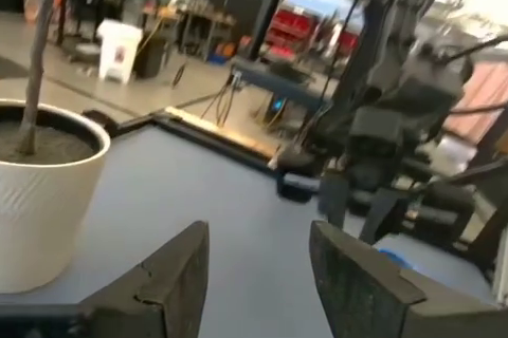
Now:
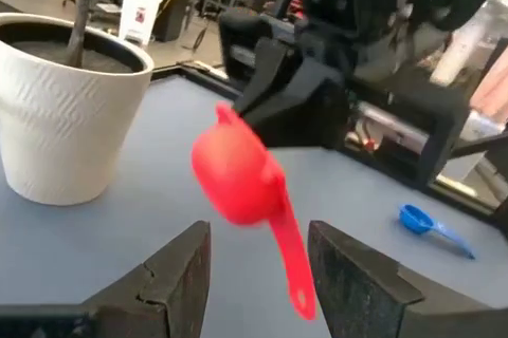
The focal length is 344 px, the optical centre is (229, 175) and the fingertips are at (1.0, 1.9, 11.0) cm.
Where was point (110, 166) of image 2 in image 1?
[71, 244]
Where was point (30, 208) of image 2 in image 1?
out of view
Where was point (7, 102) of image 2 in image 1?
out of view
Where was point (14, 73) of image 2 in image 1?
out of view
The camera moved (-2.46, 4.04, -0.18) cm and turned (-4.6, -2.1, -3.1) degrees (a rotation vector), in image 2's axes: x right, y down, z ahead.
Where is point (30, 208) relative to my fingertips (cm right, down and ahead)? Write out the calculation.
Match in image 1: out of view, so can't triangulate
Estimated depth ≈ 29.9 cm
Right of the camera ≈ -17.5 cm
Down from the camera ≈ 2.9 cm
Offset = (right, down, depth) − fingertips = (-17.5, 2.9, 29.9) − (1.0, 1.9, 11.0) = (-18.5, 1.0, 18.9) cm
Between the fingers? no
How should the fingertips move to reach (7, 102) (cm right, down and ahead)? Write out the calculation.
Match in image 1: out of view, so can't triangulate
Estimated depth ≈ 25.3 cm
Right of the camera ≈ -16.5 cm
Down from the camera ≈ -5.4 cm
Offset = (right, down, depth) − fingertips = (-16.5, -5.4, 25.3) − (1.0, 1.9, 11.0) = (-17.5, -7.3, 14.3) cm
Between the fingers? no
